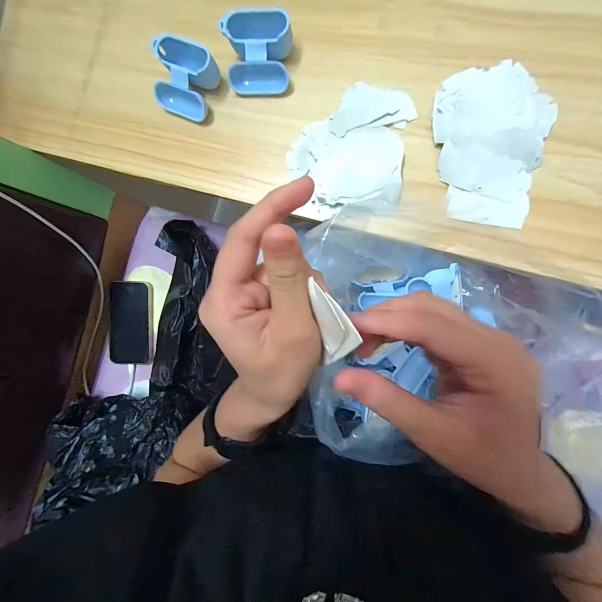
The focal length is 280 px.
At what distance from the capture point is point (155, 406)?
0.45m

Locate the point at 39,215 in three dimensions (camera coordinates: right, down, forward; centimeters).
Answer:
(-32.7, -10.7, 35.1)

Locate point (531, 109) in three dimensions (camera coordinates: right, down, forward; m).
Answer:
(0.200, -0.166, 0.245)

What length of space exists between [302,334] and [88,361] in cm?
54.3

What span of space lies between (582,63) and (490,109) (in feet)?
0.42

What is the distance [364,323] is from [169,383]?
42.4 cm

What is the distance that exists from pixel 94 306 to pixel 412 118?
0.56m

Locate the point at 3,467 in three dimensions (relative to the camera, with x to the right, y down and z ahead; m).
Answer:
(-0.392, 0.220, 0.371)

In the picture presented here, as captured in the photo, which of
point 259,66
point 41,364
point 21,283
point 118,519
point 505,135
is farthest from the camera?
point 41,364

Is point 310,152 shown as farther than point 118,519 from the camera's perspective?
Yes

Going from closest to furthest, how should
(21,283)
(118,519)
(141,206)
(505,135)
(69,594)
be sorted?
(69,594) → (118,519) → (505,135) → (21,283) → (141,206)

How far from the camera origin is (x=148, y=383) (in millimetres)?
512

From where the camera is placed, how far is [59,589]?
0.425 feet

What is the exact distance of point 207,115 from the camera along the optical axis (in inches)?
12.54

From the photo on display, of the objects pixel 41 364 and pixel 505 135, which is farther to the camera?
pixel 41 364

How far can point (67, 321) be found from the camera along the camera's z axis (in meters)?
0.44

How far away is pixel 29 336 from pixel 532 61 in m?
0.67

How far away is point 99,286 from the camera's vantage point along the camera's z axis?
48.4 centimetres

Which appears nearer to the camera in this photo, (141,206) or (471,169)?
(471,169)

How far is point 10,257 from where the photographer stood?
31.7 centimetres

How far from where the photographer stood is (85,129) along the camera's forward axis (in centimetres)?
35.7

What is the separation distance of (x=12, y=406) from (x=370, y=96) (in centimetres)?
57.0

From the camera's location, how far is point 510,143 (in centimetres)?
25.1
